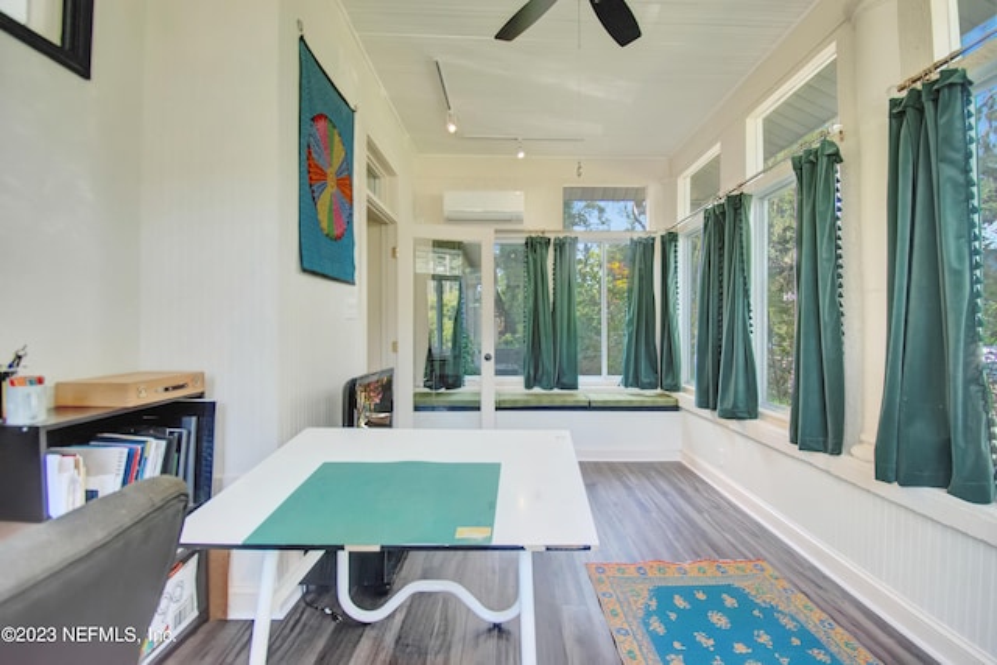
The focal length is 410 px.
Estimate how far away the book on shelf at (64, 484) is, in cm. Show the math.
Edge pixels: (54, 450), (56, 517)
Real span ~ 19.3 cm
Span in pixels = sqrt((56 - 54)**2 + (517 - 450)**2) = 67 px
Distance from the camera = focal length * real span / span in pixels = 410 * 19.3 / 67 = 118.1 cm
